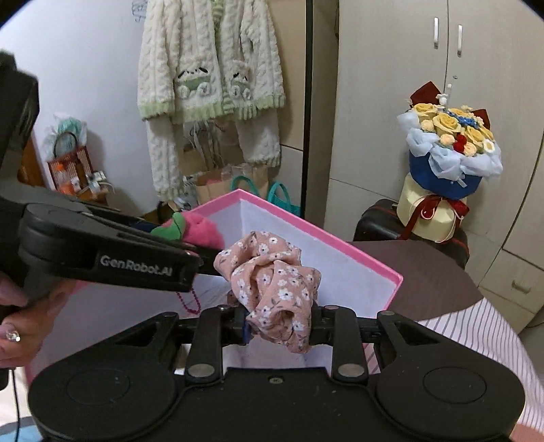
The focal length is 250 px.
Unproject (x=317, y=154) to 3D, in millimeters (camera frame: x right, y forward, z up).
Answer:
(193, 1092, 390)

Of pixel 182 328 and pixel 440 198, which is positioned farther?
pixel 440 198

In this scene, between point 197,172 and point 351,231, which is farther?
point 197,172

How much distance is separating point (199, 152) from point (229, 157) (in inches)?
7.43

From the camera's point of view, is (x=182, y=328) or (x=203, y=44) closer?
(x=182, y=328)

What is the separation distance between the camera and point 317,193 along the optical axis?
1.154 meters

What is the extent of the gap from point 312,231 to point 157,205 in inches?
60.16

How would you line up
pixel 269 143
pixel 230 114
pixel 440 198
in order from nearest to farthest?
pixel 440 198
pixel 230 114
pixel 269 143

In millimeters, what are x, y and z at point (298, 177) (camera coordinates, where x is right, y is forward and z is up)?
(111, 1165, 298)

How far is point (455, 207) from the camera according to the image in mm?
502

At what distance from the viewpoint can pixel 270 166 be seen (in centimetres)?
116.7

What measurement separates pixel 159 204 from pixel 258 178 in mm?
786

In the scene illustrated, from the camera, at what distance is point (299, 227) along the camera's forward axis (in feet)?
0.817

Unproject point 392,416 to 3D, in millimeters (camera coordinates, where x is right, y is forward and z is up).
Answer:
(25, 40, -37)

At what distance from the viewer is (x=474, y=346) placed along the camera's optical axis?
23.0 centimetres

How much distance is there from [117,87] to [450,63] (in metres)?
1.440

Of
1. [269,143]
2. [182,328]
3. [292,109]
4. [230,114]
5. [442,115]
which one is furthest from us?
[269,143]

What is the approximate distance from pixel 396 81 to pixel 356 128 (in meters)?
0.223

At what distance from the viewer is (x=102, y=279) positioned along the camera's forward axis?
78 mm

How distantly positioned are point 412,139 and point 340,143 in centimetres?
40.9

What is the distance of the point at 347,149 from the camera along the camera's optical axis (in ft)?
2.697

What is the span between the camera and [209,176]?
1.131m

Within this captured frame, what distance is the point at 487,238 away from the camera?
63.3 centimetres
